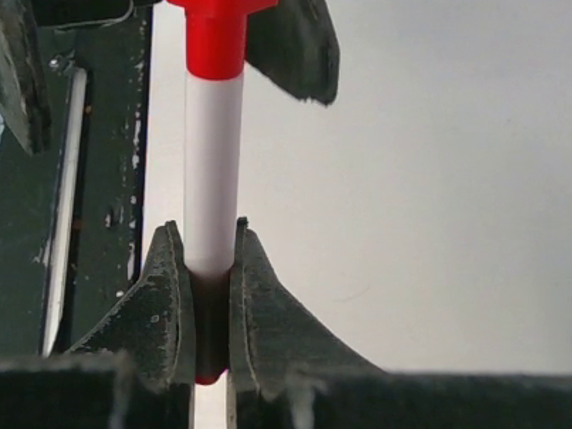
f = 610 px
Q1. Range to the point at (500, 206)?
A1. About 346 millimetres.

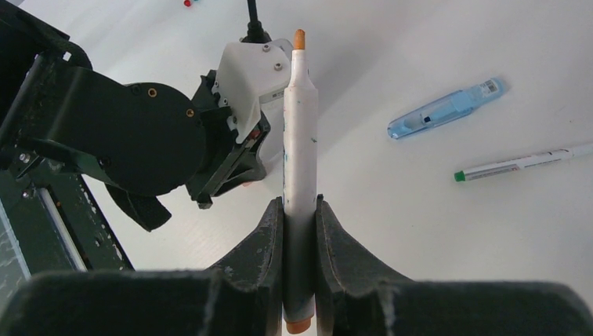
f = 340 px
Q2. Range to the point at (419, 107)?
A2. About 353 millimetres.

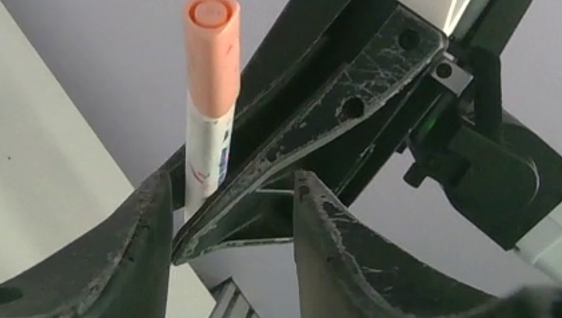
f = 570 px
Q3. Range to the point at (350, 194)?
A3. About 244 millimetres.

